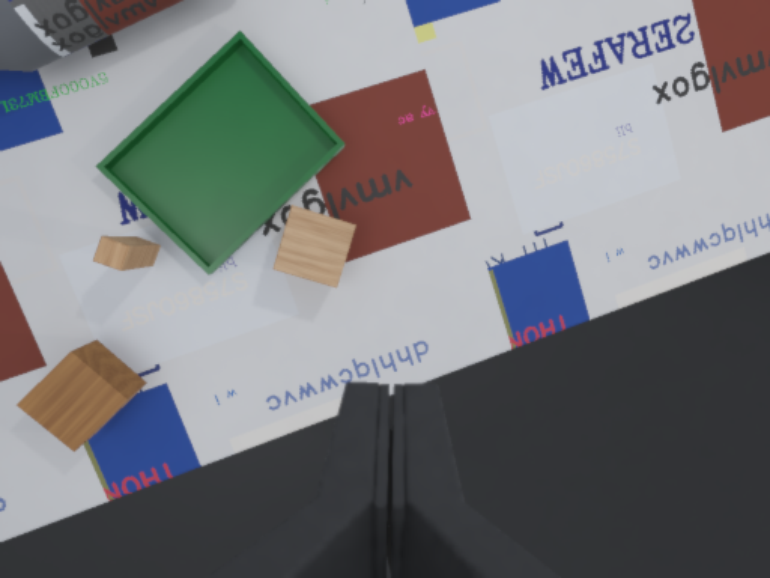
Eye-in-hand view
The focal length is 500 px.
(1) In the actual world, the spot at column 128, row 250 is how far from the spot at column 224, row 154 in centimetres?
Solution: 9.4
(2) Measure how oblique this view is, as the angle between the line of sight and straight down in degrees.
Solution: 10
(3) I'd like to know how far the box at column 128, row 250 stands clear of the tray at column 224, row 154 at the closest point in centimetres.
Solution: 1.0
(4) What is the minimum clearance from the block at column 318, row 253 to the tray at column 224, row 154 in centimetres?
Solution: 0.7
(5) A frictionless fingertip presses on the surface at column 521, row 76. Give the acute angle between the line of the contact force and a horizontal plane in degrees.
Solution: 90
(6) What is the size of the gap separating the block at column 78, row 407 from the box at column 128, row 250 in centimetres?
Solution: 5.9
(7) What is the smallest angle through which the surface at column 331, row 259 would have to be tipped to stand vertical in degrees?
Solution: 90
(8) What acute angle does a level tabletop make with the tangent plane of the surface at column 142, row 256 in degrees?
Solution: 90
